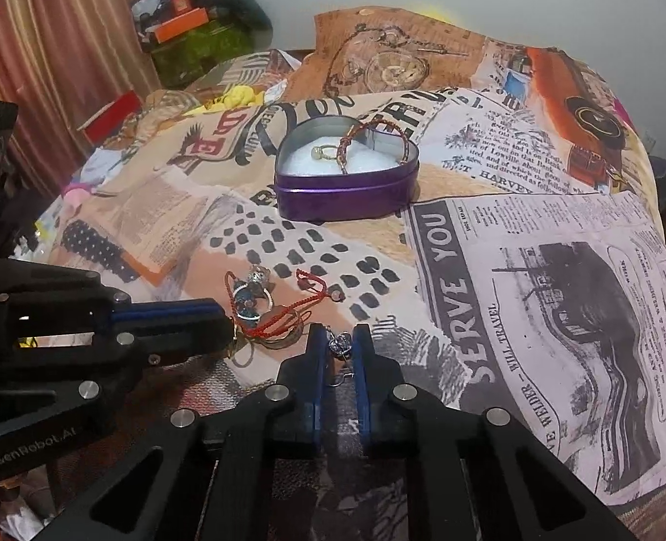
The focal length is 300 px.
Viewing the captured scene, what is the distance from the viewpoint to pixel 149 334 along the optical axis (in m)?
0.098

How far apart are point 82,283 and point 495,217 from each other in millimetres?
246

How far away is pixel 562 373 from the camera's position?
10.1 cm

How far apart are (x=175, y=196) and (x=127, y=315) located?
0.165m

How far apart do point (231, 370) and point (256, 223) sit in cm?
10.4

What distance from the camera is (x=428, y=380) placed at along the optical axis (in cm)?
11.5

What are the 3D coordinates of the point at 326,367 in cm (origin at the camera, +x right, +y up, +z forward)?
(-0.2, -3.2, 9.6)

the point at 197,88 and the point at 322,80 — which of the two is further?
the point at 197,88

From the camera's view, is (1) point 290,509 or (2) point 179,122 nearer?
(1) point 290,509

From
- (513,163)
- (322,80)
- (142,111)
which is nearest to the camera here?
(513,163)

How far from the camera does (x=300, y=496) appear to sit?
0.256ft

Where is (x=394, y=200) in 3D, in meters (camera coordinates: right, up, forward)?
(0.040, 0.046, 0.191)

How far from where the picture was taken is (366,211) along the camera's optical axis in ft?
0.624

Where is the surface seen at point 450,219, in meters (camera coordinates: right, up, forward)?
(0.079, 0.033, 0.190)

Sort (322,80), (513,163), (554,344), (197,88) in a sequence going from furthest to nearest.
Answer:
(197,88), (322,80), (513,163), (554,344)

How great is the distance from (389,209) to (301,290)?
0.279 ft

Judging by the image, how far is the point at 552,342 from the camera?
0.120 metres

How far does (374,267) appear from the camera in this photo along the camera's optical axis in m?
0.163

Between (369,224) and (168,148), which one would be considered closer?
(369,224)

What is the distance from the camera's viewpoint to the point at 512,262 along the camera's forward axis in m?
0.161

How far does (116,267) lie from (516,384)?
0.891 feet

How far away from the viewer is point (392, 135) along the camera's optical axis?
204 millimetres

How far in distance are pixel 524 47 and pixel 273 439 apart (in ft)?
2.937
